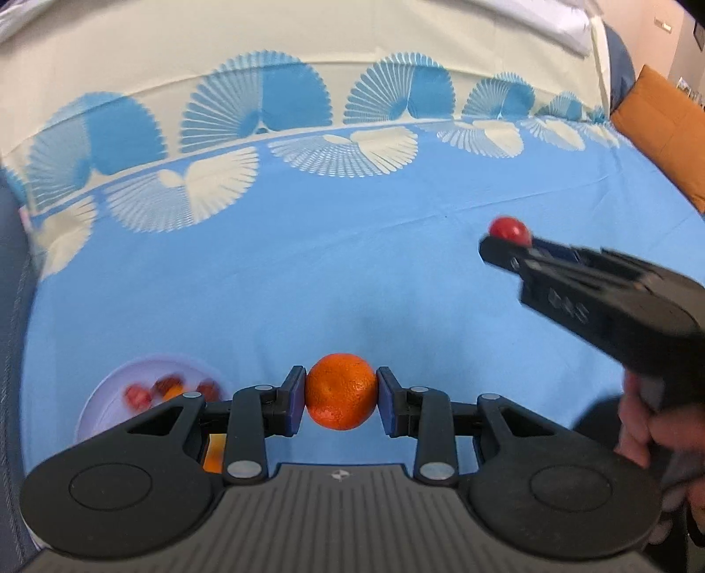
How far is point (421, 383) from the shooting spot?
315mm

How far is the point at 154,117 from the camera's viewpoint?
41.3 centimetres

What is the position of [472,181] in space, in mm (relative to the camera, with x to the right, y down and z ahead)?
(224, -196, 517)

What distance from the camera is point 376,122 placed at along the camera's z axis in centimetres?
59.9

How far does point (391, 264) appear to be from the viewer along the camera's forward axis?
0.404 m

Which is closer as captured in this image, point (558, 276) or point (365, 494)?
point (365, 494)

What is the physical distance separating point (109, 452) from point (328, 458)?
0.244 meters

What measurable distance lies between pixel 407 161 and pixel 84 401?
23.73 inches

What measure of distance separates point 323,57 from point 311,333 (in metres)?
0.477

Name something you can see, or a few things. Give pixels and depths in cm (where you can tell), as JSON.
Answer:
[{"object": "orange cushion", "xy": [661, 128]}, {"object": "blue cloth", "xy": [352, 273], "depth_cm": 39.3}, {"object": "white plate", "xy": [102, 396], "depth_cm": 26.1}, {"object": "red fruit", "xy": [510, 229], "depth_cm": 19.3}, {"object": "orange mandarin", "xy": [341, 389], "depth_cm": 12.8}, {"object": "cream backrest", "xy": [308, 35], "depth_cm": 43.0}]

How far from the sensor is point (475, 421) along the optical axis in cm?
9.3

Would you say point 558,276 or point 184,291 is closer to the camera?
point 558,276

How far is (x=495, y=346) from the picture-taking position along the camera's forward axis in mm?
340

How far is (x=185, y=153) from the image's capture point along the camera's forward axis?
0.482 m

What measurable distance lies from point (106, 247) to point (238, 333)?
28.1 cm

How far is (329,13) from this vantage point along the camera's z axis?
1.348 feet

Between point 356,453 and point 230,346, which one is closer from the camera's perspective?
point 356,453

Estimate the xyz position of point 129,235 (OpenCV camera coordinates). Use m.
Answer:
(-0.329, -0.090, 0.419)
